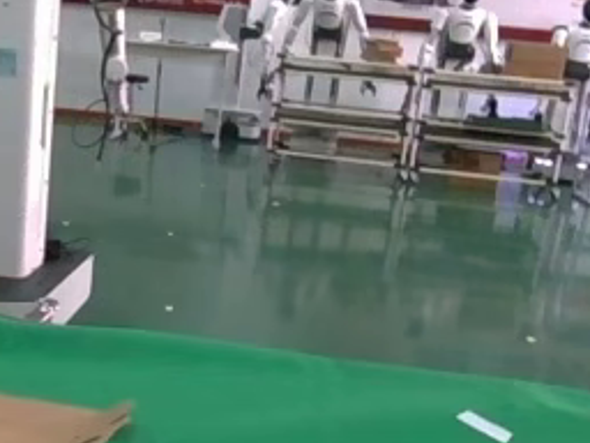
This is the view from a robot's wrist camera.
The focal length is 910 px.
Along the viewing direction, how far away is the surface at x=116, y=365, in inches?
28.4
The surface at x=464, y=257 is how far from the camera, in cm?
443.9
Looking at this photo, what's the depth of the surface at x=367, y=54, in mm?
6243
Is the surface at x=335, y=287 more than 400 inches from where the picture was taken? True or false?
false
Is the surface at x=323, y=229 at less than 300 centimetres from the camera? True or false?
false
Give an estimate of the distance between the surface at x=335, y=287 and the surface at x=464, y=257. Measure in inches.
36.4
